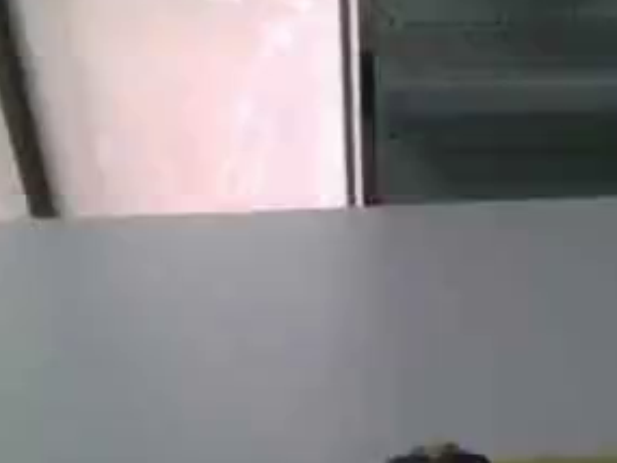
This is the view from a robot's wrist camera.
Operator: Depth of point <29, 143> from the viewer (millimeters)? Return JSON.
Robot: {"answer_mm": 1620}
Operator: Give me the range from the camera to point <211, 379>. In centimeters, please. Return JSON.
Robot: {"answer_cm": 27.8}
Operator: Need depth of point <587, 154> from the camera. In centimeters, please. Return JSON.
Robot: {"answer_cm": 130.2}
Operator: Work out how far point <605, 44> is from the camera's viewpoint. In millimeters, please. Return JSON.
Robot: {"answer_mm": 1092}
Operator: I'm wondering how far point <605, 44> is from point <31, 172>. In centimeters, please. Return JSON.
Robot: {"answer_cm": 120.9}
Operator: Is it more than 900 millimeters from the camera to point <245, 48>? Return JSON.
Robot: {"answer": true}
